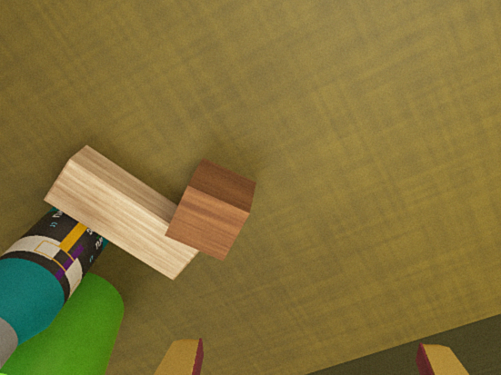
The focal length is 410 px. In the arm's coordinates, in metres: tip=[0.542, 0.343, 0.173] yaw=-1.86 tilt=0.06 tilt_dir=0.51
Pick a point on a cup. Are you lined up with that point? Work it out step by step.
Cup: pixel (74, 335)
Going straight down, the gripper lands at: (305, 152)
Gap right in the image ≈ -0.135 m
Gap up in the image ≈ -0.103 m
Image right, in the arm's axes = (cos(yaw), sin(yaw)) = (cos(-1.86), sin(-1.86)) = (-0.285, -0.958)
Image up, in the arm's axes = (-sin(yaw), cos(yaw)) = (0.958, -0.285)
Move = gap right · image right + gap up · image up = -0.135 · (-0.285, -0.958) + (-0.103) · (0.958, -0.285) = (-0.060, 0.159) m
Goal = tip + move = (0.542, 0.343) + (-0.060, 0.159) = (0.482, 0.502) m
Distance to move = √((-0.060)² + 0.159²) = 0.170 m
Lined up (within 0.02 m)? 0.170 ≥ 0.02, so no
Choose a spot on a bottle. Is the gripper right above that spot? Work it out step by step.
Bottle: pixel (35, 281)
Going straight down, the gripper lands at: (305, 152)
Gap right in the image ≈ -0.136 m
Gap up in the image ≈ -0.046 m
Image right, in the arm's axes = (cos(yaw), sin(yaw)) = (cos(-1.86), sin(-1.86)) = (-0.285, -0.958)
Image up, in the arm's axes = (-sin(yaw), cos(yaw)) = (0.958, -0.285)
Move = gap right · image right + gap up · image up = -0.136 · (-0.285, -0.958) + (-0.046) · (0.958, -0.285) = (-0.005, 0.143) m
Goal = tip + move = (0.542, 0.343) + (-0.005, 0.143) = (0.537, 0.486) m
Distance to move = √((-0.005)² + 0.143²) = 0.143 m
Lined up (within 0.02 m)? 0.143 ≥ 0.02, so no
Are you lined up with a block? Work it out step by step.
Block: pixel (212, 210)
Going straight down, the gripper lands at: (305, 152)
Gap right in the image ≈ -0.051 m
Gap up in the image ≈ -0.020 m
Image right, in the arm's axes = (cos(yaw), sin(yaw)) = (cos(-1.86), sin(-1.86)) = (-0.285, -0.958)
Image up, in the arm's axes = (-sin(yaw), cos(yaw)) = (0.958, -0.285)
Move = gap right · image right + gap up · image up = -0.051 · (-0.285, -0.958) + (-0.020) · (0.958, -0.285) = (-0.005, 0.055) m
Goal = tip + move = (0.542, 0.343) + (-0.005, 0.055) = (0.537, 0.398) m
Distance to move = √((-0.005)² + 0.055²) = 0.055 m
Lined up (within 0.02 m)? 0.055 ≥ 0.02, so no
